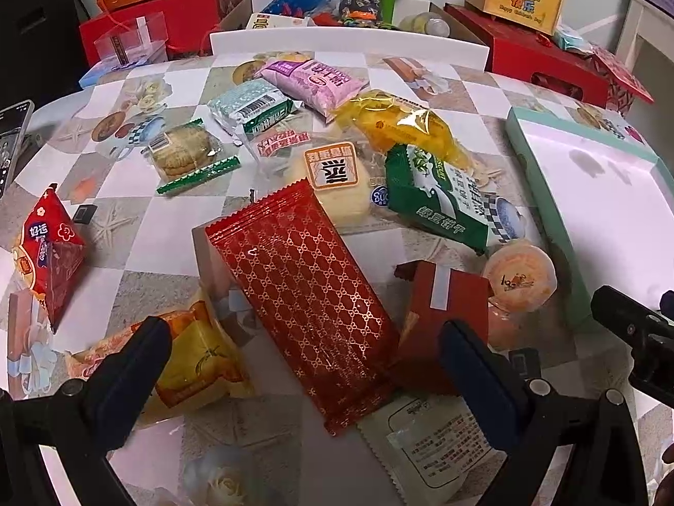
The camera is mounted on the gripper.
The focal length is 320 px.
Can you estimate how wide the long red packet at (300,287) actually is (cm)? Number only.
5.4
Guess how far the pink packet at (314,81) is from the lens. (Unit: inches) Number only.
10.6
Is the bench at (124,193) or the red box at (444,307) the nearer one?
red box
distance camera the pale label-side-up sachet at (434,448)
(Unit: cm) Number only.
12.2
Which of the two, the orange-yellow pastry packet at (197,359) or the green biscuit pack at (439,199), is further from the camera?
green biscuit pack
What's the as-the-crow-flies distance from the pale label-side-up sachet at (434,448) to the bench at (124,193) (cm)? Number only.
27.9
